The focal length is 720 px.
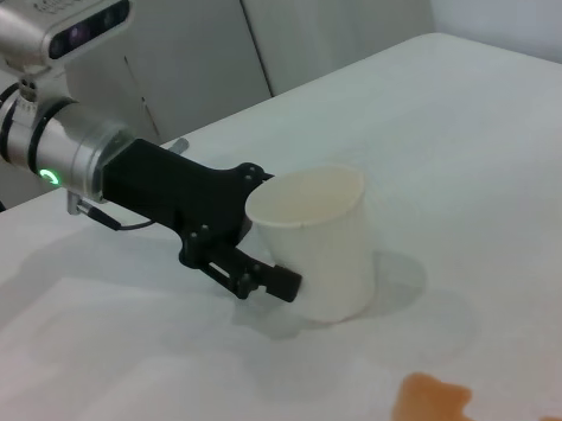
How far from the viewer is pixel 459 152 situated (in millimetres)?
595

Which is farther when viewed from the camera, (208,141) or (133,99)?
(133,99)

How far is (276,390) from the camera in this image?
16.26 inches

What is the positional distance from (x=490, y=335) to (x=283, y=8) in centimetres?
112.9

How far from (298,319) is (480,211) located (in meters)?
0.157

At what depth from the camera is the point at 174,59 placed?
5.461ft

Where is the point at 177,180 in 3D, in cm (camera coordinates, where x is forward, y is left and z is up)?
(45.7, 6.6, 1.9)

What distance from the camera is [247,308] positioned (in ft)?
1.602

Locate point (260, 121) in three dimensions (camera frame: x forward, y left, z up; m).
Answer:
(0.780, 0.023, 0.097)

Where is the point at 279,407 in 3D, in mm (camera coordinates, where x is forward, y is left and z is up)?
(402, 1, -109)

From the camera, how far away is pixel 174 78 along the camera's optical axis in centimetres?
168.6

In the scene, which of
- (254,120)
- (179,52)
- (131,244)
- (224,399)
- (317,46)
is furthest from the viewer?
(179,52)

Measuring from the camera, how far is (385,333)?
428 millimetres

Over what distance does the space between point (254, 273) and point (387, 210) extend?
158 mm

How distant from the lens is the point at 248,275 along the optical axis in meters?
0.426

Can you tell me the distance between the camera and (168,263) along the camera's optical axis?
56.9 centimetres

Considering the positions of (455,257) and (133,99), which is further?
(133,99)

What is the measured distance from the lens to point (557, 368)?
37.0cm

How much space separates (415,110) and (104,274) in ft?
1.072

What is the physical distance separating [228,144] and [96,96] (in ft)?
3.297

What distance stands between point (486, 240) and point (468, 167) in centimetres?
10.5

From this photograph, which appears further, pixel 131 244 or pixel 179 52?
pixel 179 52

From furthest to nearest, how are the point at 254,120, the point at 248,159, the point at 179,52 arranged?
the point at 179,52, the point at 254,120, the point at 248,159
